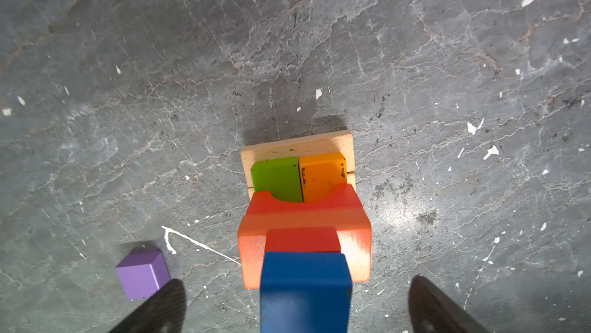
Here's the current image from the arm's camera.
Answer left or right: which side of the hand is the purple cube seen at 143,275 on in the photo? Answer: left
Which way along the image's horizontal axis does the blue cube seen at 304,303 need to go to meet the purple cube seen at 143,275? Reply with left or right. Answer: left
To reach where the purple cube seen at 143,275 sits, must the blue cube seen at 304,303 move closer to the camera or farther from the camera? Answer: farther
